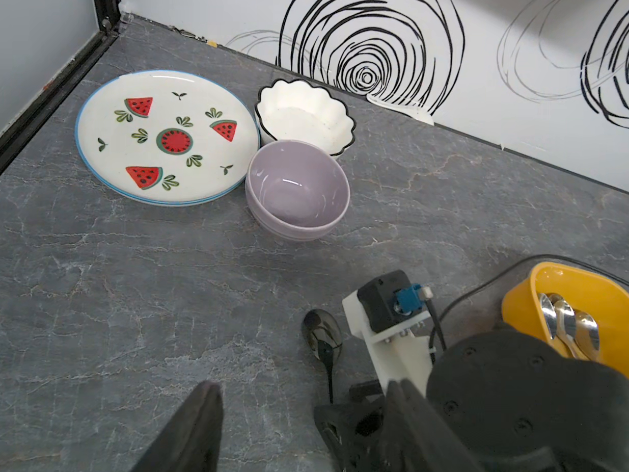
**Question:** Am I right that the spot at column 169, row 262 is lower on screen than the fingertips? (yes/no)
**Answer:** No.

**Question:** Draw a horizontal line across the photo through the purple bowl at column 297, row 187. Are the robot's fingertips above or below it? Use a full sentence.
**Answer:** In the photo, the robot's fingertips are below the purple bowl at column 297, row 187.

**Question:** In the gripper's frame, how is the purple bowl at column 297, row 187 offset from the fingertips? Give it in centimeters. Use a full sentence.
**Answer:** It's 0.6 cm to the left, 8.4 cm down and 31.1 cm forward in the gripper's frame.

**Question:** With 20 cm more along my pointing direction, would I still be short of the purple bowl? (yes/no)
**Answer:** yes

